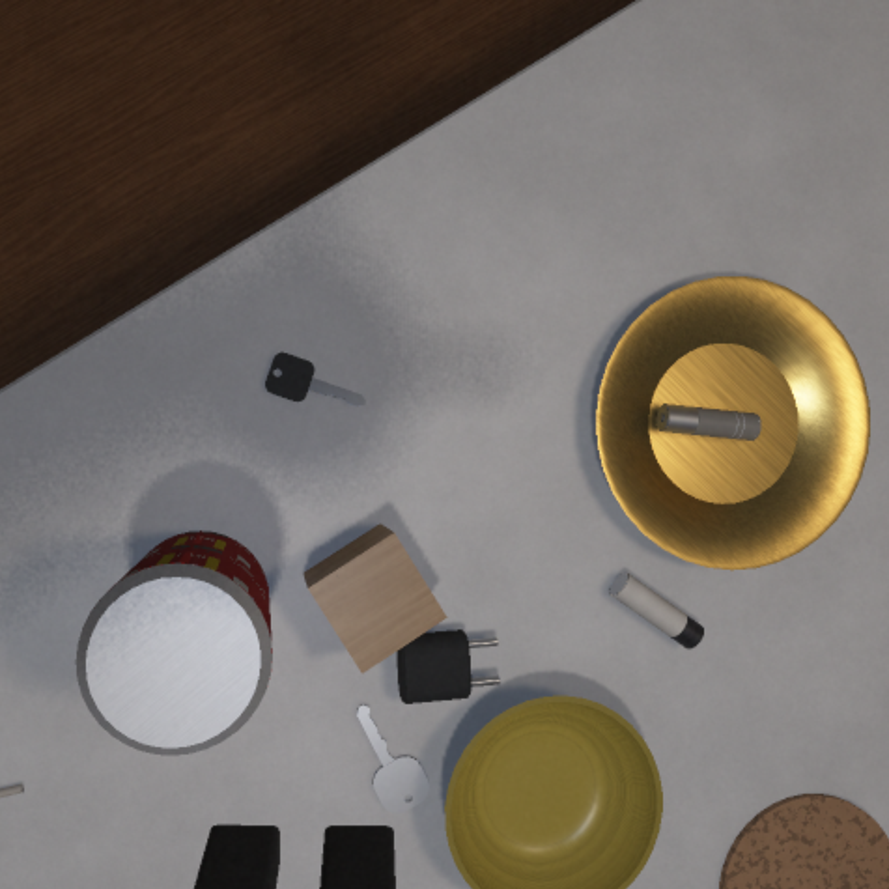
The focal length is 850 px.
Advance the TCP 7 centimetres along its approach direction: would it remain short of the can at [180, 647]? Yes
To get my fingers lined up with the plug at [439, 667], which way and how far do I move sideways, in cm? Probably 4.3 centimetres to the right.
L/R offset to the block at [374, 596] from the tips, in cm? My estimate is 1.1 centimetres to the right.
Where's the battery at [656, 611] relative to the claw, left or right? That's right.
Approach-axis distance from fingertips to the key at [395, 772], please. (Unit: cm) About 25.9 centimetres.
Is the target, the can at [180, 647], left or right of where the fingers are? Going by the photo, left.
